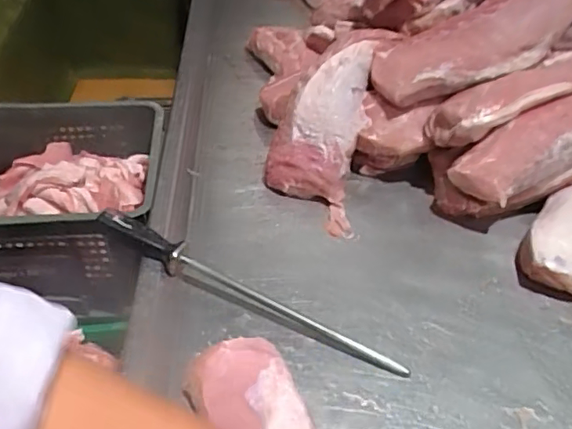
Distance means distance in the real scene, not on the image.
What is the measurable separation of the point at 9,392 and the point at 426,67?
82.1 cm

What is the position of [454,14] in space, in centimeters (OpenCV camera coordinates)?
(32.1, -38.2, 107.6)

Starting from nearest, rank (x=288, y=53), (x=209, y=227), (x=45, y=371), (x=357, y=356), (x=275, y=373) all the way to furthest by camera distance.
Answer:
(x=45, y=371) < (x=275, y=373) < (x=357, y=356) < (x=209, y=227) < (x=288, y=53)

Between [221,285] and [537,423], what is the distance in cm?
38.7

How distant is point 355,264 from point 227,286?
0.19m

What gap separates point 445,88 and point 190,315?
55.5cm

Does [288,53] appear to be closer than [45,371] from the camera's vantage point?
No

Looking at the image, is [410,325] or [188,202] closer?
[410,325]

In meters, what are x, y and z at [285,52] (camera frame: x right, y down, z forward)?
(-0.001, -0.368, 1.276)

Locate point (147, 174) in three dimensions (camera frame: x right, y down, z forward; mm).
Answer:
(-282, -82, 1151)

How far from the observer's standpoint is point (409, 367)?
649 mm

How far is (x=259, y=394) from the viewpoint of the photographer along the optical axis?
0.55 metres

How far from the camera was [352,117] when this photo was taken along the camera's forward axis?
0.92 metres

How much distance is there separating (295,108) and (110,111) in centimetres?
45.8

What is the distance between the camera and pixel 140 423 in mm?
327

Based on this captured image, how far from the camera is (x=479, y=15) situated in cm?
102.0

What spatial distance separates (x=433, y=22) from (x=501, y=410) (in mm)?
761

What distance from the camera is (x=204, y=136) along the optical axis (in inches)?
39.58

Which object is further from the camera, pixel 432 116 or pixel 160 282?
pixel 432 116

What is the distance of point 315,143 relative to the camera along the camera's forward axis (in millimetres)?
881

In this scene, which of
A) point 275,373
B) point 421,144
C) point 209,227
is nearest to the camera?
point 275,373

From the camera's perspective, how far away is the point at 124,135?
1.18m

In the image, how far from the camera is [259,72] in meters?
1.23
